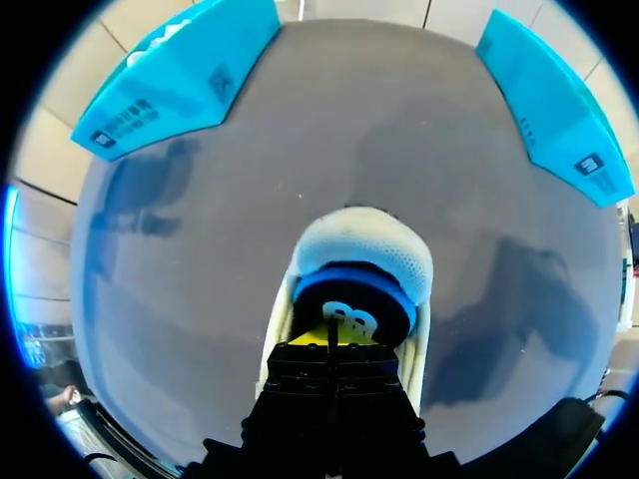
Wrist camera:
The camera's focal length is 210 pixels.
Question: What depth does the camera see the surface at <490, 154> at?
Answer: 17.9 cm

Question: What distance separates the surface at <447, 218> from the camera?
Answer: 17.2 cm

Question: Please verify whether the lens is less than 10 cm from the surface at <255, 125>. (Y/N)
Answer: N

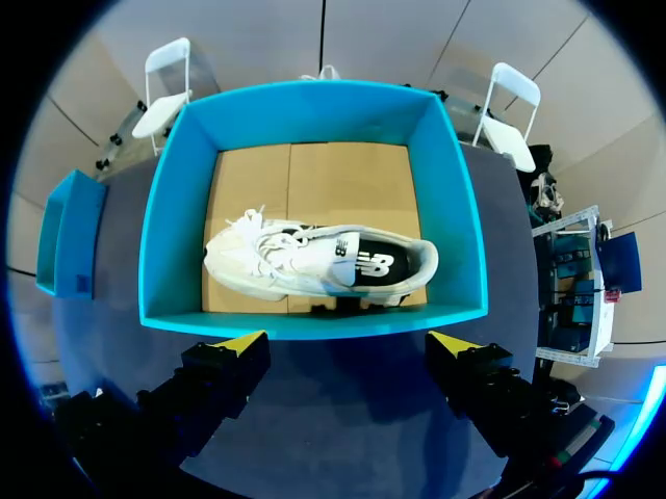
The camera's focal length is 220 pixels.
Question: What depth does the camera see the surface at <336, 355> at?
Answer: 30.0 cm

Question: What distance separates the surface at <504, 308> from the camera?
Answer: 34.1 cm

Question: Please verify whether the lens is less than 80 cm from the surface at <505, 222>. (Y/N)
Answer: Y

